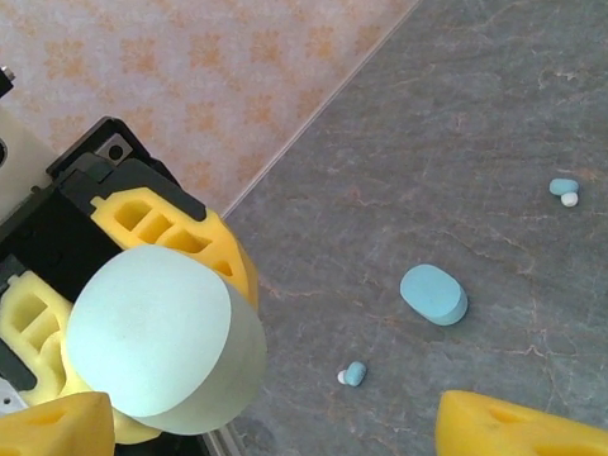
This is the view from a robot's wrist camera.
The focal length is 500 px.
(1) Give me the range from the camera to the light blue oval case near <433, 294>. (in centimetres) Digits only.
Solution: 42.3
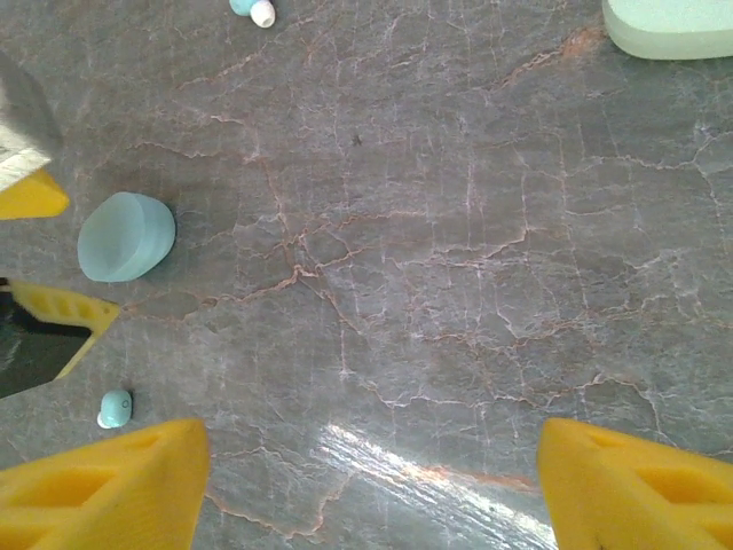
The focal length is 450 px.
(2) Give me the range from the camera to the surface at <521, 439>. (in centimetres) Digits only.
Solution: 16.9
